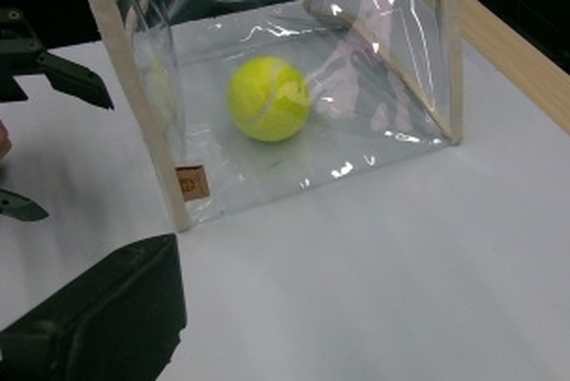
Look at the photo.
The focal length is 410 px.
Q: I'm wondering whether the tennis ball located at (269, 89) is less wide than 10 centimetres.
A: yes
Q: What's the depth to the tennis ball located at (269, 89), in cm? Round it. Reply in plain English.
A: The distance from the camera to the tennis ball located at (269, 89) is 30 centimetres.
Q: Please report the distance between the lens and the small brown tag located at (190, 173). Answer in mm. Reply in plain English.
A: The small brown tag located at (190, 173) sits 265 millimetres from the camera.
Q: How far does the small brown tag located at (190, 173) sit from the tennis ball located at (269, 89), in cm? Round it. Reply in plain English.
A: Between the tennis ball located at (269, 89) and the small brown tag located at (190, 173), the distance is 9 centimetres.
